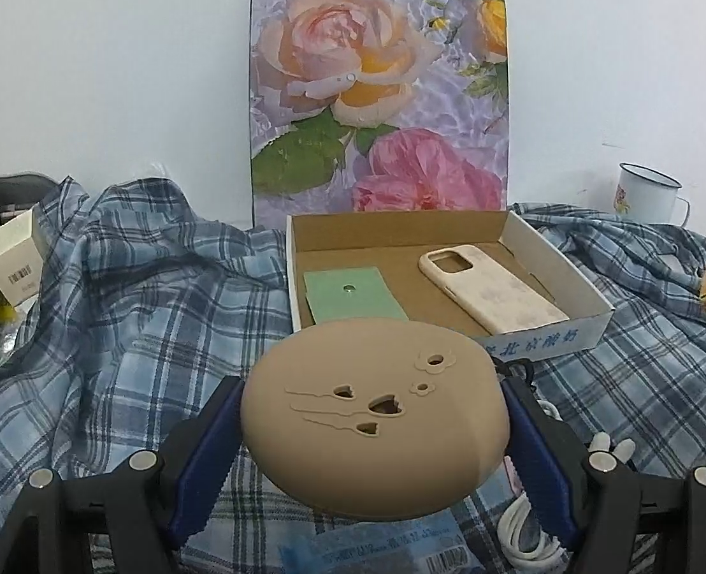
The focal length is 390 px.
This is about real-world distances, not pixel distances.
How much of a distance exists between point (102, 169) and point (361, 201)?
340mm

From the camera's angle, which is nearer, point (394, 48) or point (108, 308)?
point (108, 308)

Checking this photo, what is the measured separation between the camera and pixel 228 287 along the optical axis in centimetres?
34.1

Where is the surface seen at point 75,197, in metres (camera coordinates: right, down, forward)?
(-0.314, -0.097, 0.351)

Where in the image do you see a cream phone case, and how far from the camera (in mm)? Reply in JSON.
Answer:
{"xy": [491, 293], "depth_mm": 322}

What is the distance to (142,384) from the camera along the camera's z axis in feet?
0.75

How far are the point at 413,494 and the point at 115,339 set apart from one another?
0.28m

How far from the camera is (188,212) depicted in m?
0.40

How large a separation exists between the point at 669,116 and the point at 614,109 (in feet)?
0.52

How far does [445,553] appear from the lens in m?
0.13

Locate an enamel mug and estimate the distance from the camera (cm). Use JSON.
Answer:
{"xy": [647, 194], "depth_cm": 42.9}

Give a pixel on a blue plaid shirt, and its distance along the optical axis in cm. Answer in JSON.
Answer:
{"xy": [118, 293], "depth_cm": 31.1}

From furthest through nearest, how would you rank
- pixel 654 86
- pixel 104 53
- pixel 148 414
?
pixel 654 86, pixel 104 53, pixel 148 414

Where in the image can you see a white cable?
(526,542)

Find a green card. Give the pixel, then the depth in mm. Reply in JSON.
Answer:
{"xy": [351, 293], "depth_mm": 327}

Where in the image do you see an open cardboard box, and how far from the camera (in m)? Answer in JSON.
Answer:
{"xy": [539, 255], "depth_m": 0.355}

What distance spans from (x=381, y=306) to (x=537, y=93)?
1.292 ft

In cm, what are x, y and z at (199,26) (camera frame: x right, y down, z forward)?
(-18.4, -29.9, 35.6)

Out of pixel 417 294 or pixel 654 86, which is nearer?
pixel 417 294

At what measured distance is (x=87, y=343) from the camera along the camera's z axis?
249 mm

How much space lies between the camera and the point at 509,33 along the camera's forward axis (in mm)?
409

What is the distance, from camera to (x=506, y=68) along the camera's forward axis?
1.287 feet

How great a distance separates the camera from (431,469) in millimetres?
80
